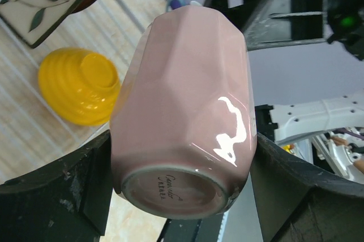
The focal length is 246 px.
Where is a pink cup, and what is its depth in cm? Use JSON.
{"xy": [187, 95], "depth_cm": 10.0}
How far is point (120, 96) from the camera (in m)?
0.12
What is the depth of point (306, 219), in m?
0.07
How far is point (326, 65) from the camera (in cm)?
72.3
